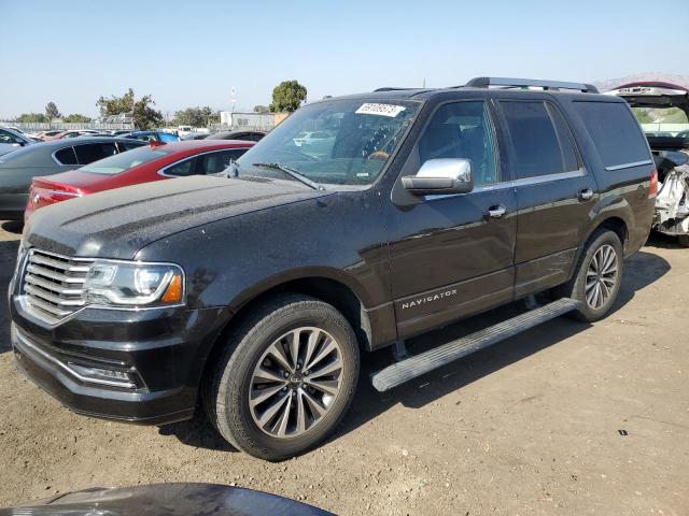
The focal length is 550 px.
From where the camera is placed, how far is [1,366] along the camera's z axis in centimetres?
398

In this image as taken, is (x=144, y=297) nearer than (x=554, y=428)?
Yes

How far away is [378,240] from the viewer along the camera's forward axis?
3037mm

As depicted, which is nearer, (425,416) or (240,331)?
(240,331)

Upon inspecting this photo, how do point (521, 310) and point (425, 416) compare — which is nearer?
point (425, 416)

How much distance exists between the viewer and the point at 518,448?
10.1 feet

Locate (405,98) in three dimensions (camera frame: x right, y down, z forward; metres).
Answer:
(0.40, -1.05, 3.59)

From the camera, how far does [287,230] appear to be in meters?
2.75

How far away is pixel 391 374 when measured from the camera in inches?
123

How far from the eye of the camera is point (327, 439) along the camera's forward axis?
3.14 m

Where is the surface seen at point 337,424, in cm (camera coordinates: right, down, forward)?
(-4, 94, 311)

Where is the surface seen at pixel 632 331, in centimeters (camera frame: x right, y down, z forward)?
(251, 64, 479)

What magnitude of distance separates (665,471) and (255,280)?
7.72 ft

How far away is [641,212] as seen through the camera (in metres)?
5.12

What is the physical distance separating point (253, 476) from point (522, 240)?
7.84ft

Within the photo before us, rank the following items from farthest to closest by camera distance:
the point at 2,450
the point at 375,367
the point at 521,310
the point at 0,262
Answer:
the point at 0,262 → the point at 521,310 → the point at 375,367 → the point at 2,450

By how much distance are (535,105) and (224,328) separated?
2954 millimetres

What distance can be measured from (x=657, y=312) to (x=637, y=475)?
2917 mm

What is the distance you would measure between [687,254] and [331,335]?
6695 mm

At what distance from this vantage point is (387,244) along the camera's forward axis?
3.07 m

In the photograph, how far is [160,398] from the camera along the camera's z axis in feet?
8.14

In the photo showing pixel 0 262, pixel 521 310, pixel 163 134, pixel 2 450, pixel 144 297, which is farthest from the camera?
pixel 163 134

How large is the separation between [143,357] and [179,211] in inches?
31.1
